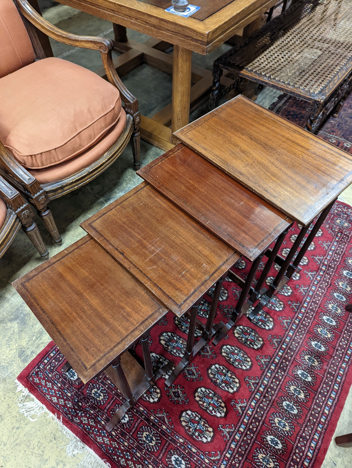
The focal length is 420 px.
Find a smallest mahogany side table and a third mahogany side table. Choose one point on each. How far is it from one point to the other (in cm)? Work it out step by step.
Smallest mahogany side table: pixel (95, 317), depth ≈ 118.9 cm
Third mahogany side table: pixel (165, 253), depth ≈ 127.0 cm
Difference in the image plane ≈ 26.1 cm
Depth difference = 127.0 − 118.9 = 8.1 cm
Total distance = √(difference in the image plane² + depth difference²) = √(26.1² + 8.1²) = 27.3 cm
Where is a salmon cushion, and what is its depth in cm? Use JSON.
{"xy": [82, 157], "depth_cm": 174.3}
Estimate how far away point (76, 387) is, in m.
1.521
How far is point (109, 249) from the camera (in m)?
1.272
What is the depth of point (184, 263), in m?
1.253
